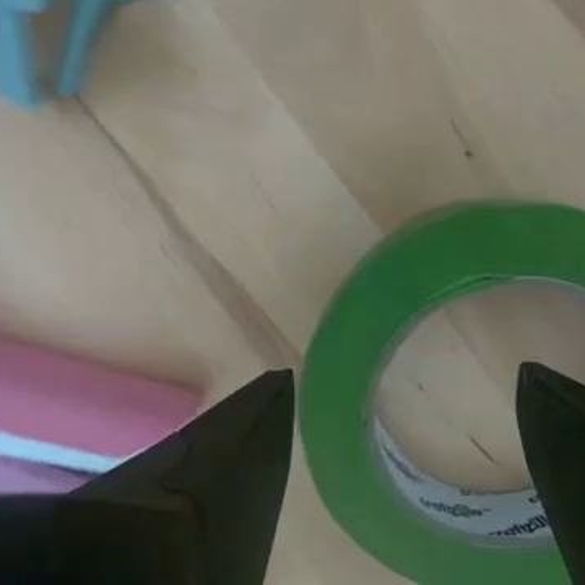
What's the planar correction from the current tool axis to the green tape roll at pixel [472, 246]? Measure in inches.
Right: 0.7 in; up: 0.8 in.

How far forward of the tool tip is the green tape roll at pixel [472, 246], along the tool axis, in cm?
About 3.5 cm.

